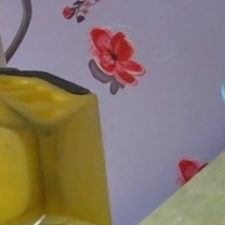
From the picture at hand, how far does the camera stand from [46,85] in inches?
4.30

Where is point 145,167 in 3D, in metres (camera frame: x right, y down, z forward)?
(0.056, 0.097, 0.766)

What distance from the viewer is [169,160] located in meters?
0.776

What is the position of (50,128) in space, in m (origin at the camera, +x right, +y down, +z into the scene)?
(-0.011, 0.003, 0.074)

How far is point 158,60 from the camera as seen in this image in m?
0.767

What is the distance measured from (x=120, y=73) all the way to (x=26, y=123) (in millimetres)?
682

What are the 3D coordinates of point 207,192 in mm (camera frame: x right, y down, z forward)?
(133, 115, 633)

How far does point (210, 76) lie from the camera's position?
78.9 cm

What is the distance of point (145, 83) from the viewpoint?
2.501 feet

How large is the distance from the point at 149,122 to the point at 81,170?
2.254 ft

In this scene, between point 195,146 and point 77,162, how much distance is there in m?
0.723

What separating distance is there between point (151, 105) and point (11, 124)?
699 millimetres

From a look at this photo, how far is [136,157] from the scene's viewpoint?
76.2cm

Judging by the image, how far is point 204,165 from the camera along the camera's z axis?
2.594 ft

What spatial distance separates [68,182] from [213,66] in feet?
2.435

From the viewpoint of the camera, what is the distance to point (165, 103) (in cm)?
77.1

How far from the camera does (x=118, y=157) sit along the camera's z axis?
75.5 cm

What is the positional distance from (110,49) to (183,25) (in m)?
0.134
